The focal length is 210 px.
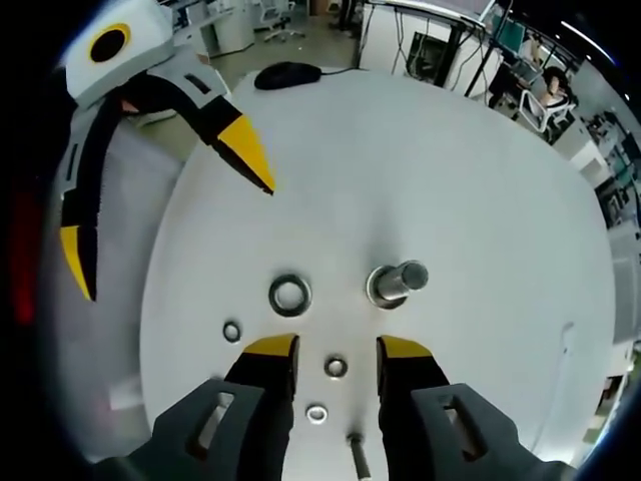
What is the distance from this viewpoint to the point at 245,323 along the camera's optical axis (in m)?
0.16

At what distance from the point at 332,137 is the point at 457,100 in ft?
0.94

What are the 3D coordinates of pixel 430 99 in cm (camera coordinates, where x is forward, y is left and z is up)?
(26.6, -17.2, 24.3)

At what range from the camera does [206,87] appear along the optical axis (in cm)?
8.6

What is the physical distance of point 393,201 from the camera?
19.7 centimetres

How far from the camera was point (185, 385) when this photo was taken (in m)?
0.14

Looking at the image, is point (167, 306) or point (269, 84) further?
point (269, 84)

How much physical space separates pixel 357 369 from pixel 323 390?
3.3 cm

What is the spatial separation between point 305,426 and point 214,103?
24.4cm

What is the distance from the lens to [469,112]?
0.27 m

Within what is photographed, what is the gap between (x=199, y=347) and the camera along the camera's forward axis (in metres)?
0.15

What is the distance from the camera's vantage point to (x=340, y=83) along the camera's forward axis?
0.27 meters

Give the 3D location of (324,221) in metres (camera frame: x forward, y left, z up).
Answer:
(0.189, 0.004, 0.020)

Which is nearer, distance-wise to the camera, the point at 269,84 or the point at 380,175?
the point at 380,175

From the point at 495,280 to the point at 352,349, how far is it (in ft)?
0.54

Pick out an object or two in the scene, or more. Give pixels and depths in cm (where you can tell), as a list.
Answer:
- large bolt (396, 280): 12.0 cm
- large washer (289, 294): 16.8 cm
- small bolt (357, 451)

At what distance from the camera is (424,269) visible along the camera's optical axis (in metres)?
0.11

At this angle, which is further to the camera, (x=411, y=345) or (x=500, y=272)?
(x=500, y=272)
